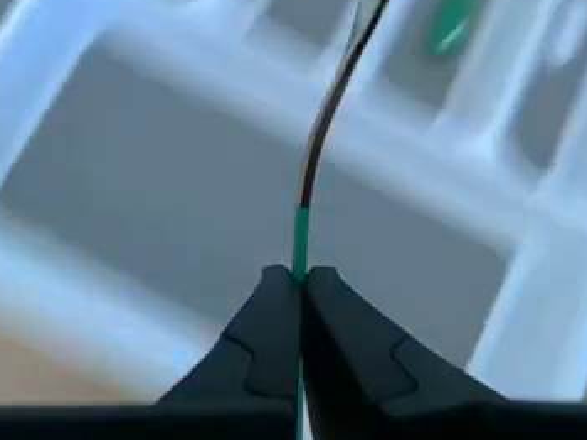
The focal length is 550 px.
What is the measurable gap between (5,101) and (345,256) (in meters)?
0.16

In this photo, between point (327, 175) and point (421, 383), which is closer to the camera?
point (421, 383)

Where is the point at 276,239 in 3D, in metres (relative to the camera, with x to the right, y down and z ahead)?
(-0.008, 0.008, 0.244)

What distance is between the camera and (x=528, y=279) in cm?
25.3

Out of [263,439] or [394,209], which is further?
[394,209]

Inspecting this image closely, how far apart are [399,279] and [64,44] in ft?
0.57

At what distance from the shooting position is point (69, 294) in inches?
8.99

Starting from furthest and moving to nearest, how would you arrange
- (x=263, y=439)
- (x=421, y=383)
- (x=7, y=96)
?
(x=7, y=96) → (x=421, y=383) → (x=263, y=439)

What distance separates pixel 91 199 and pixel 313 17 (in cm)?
12.3

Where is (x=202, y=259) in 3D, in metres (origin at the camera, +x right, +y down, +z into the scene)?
(-0.040, 0.017, 0.239)

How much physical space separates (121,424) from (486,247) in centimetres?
24.2

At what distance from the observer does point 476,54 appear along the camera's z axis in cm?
24.1

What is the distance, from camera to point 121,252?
233mm

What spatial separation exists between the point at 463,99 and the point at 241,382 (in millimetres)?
206

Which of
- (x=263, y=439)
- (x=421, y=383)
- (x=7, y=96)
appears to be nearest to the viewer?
(x=263, y=439)

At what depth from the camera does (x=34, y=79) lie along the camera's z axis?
8.25 inches

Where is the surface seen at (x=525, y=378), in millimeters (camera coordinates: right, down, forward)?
(97, 67, 241)

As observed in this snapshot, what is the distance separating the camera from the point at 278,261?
24.3cm

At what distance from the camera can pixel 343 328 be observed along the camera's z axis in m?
0.08

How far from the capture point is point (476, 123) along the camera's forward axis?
0.24 metres

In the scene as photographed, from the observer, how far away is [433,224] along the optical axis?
0.833ft

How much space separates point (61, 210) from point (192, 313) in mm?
73

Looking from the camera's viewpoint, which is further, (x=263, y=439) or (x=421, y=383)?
(x=421, y=383)
